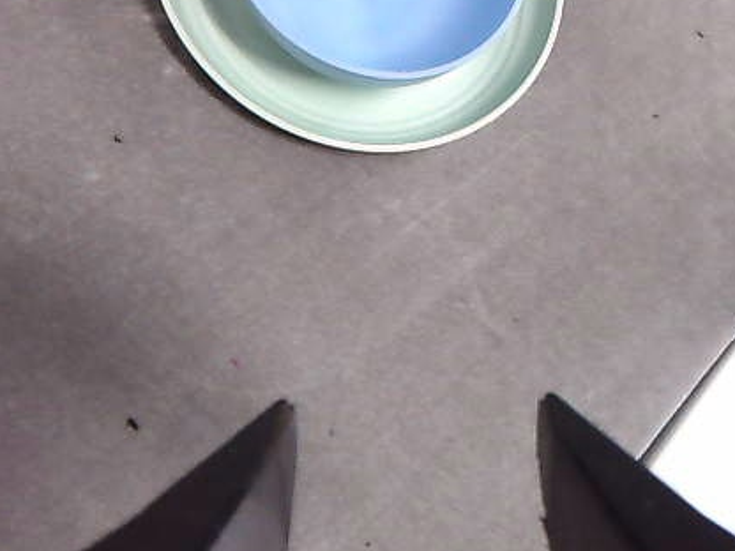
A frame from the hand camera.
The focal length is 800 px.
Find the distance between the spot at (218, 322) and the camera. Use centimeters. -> About 33.0 cm.
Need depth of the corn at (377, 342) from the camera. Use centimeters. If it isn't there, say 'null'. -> null
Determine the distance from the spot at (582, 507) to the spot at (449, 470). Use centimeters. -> About 24.1 cm.
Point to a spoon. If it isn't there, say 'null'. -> null
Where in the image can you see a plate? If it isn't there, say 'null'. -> (373, 110)
